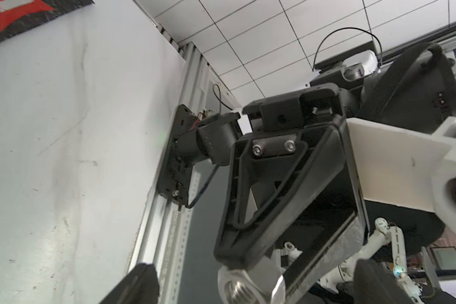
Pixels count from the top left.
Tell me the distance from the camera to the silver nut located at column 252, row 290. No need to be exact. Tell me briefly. It's about 10 cm away.
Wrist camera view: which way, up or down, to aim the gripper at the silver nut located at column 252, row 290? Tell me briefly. Go down.
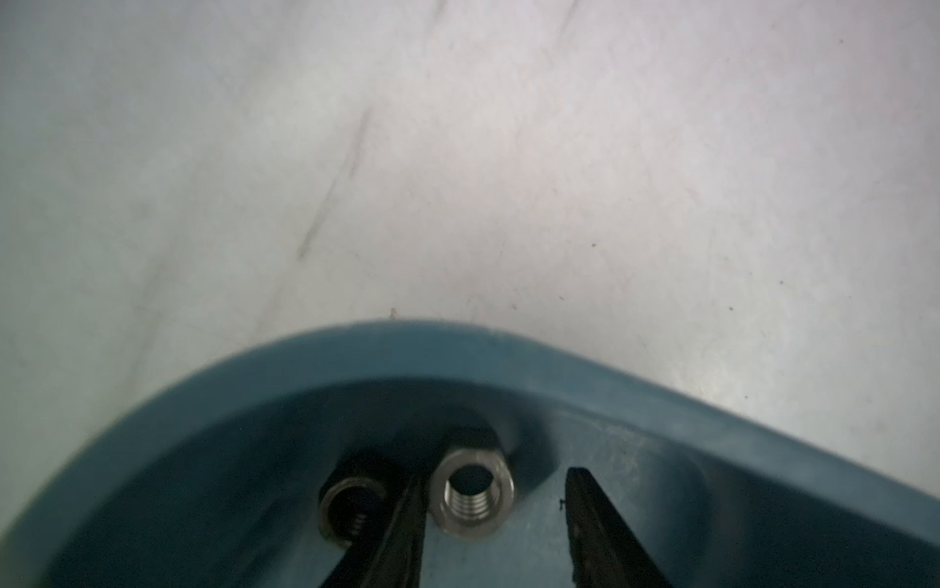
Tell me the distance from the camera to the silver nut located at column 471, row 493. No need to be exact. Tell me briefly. It's about 10 cm away.
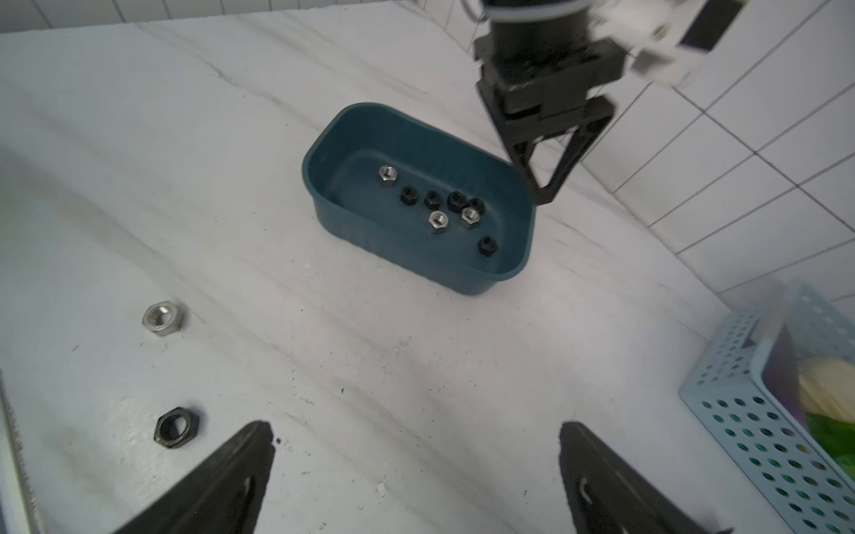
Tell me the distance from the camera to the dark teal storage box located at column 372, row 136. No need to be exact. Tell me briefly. It's about 39 cm away.
